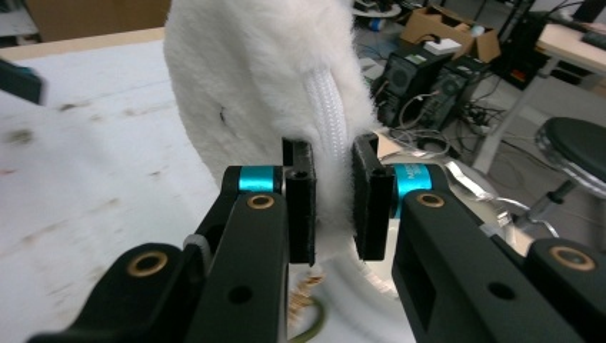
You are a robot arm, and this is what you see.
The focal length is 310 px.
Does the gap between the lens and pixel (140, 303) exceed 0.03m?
Yes.
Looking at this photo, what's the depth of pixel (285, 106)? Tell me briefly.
Around 0.105m.
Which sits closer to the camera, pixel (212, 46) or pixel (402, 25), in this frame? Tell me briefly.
Pixel (212, 46) is closer.
